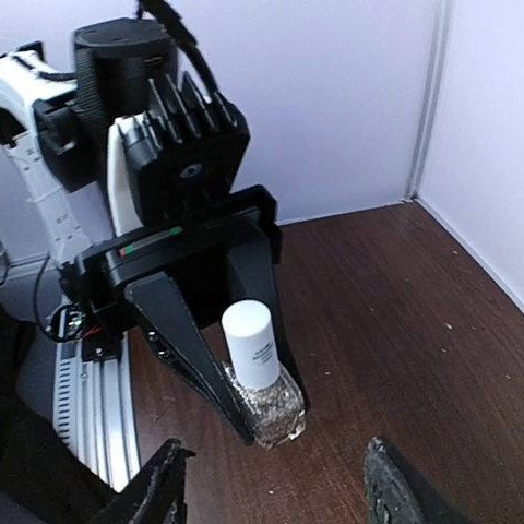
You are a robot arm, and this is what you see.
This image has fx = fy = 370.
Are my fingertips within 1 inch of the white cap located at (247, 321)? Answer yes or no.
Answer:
No
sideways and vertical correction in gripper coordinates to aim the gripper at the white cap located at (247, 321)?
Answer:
0.9 cm left, 2.3 cm up
